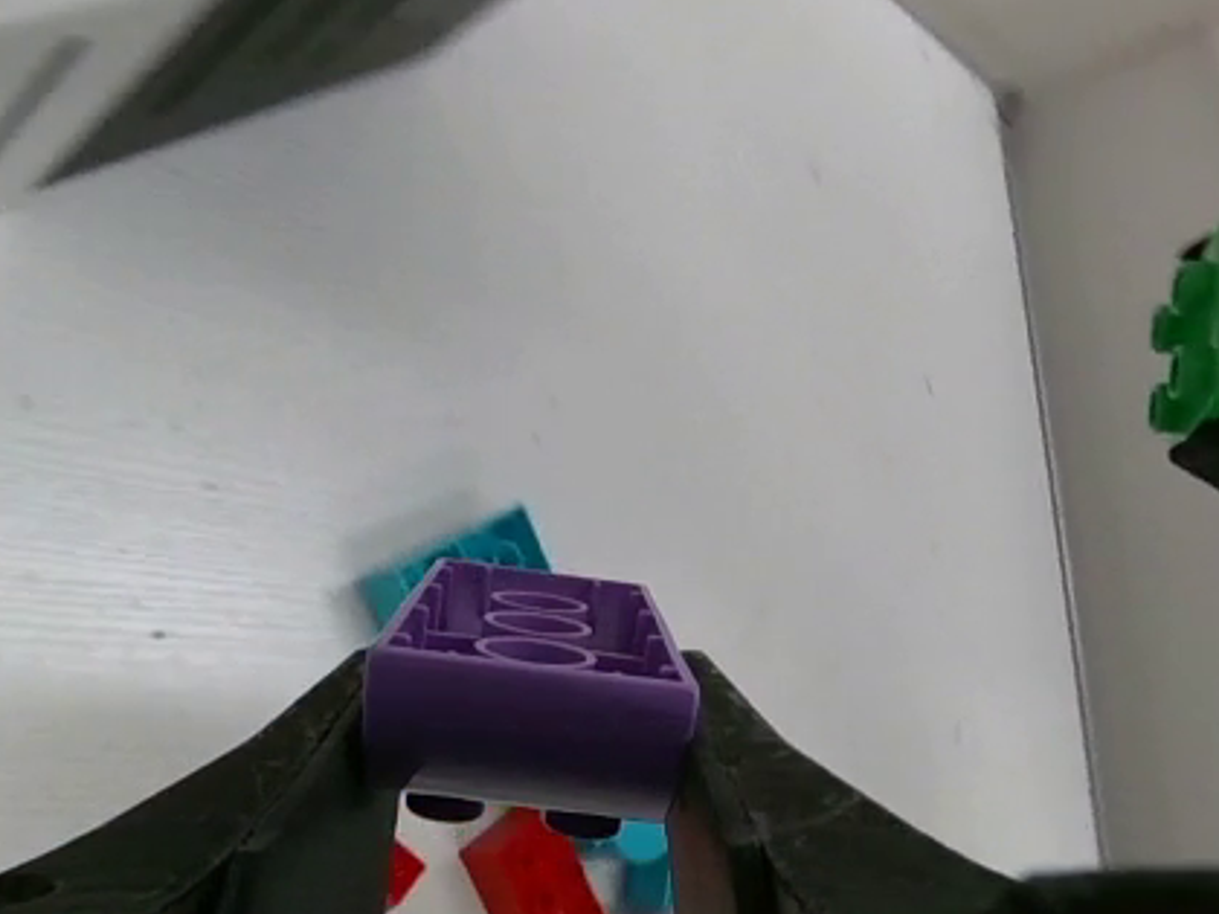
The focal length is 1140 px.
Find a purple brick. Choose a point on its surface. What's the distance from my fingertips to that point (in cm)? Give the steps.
Where the fingertips would meet: at (526, 674), depth ≈ 14.9 cm
Purple brick: at (529, 686), depth ≈ 11.2 cm
Ahead = object depth − fingertip depth = 11.2 − 14.9 = -3.7 cm
Right of the fingertips ≈ 0.2 cm
Down from the fingertips ≈ -0.3 cm
Straight-line distance = √(ahead² + right² + down²) = √((-3.7)² + 0.2² + (-0.3)²) = 3.7 cm
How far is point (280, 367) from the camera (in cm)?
36.9
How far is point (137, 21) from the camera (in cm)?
22.9
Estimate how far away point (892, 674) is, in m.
0.60
